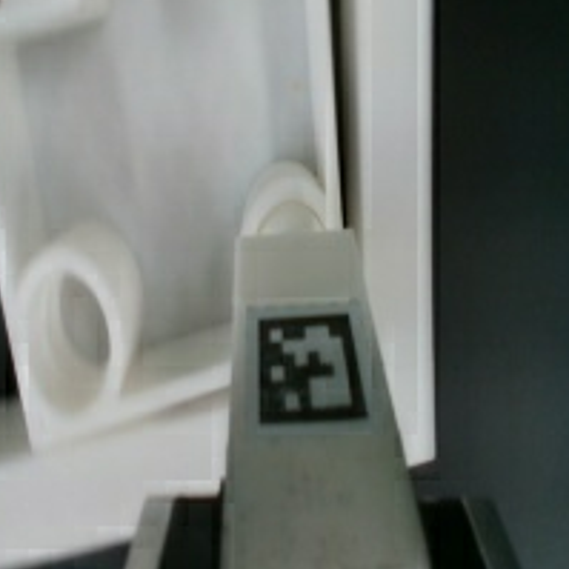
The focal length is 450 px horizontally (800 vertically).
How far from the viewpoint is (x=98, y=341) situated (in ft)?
0.541

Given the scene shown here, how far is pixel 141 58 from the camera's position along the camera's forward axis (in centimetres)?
15.9

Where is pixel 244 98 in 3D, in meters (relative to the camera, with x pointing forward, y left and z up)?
(0.163, 0.014, 0.038)

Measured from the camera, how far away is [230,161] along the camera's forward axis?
16.6 cm

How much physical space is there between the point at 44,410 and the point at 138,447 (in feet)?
0.102

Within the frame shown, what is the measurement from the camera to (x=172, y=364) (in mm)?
159

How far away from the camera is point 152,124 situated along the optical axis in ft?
0.532

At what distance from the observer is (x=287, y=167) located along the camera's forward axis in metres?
0.163

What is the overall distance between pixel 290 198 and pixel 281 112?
2.2cm

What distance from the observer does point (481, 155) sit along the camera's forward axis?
0.173m

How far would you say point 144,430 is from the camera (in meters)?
0.155

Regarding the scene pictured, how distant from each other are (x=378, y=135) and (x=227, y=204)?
57 mm

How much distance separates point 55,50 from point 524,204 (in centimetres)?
17.6

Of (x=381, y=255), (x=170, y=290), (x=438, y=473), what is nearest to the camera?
(x=381, y=255)

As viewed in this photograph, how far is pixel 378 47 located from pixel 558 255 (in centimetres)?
9.6

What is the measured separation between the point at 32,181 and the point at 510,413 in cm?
19.2

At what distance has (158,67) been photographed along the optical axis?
0.523 ft

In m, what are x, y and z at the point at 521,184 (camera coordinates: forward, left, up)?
(0.176, -0.092, 0.022)

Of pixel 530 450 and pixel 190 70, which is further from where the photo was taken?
pixel 530 450

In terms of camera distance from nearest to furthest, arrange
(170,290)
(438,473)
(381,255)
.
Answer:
1. (381,255)
2. (170,290)
3. (438,473)

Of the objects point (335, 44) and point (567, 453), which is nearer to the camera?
point (335, 44)

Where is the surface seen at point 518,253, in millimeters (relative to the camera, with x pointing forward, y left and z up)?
(180, -93, 7)

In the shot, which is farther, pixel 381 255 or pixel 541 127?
pixel 541 127
